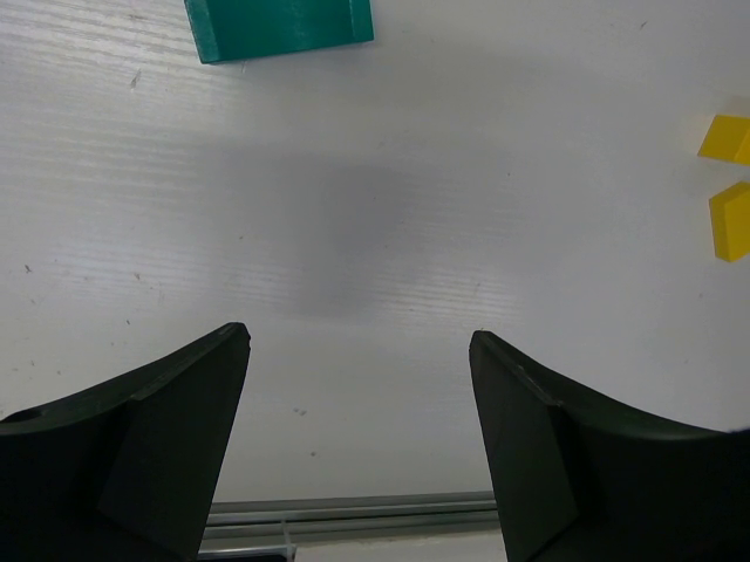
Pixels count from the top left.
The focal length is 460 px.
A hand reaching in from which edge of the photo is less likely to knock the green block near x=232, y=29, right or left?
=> right
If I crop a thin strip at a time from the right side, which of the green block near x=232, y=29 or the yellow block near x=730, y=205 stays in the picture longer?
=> the green block
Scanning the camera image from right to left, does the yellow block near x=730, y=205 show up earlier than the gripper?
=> yes
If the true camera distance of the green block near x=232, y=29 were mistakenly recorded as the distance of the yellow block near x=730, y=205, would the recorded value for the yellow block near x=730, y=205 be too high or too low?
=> too low
